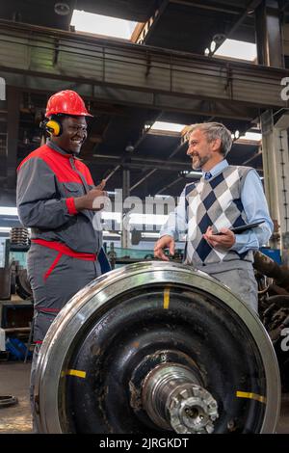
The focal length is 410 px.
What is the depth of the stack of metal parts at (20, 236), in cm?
510.2
